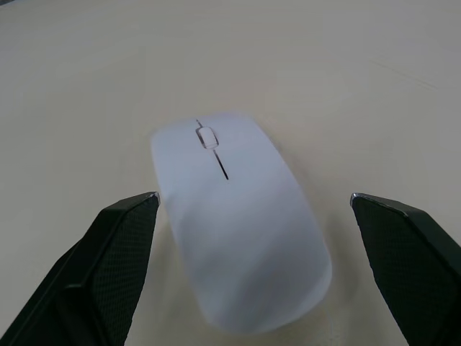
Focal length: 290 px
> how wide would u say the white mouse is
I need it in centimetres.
About 5.1cm.
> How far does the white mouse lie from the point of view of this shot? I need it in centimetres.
About 9.2cm.
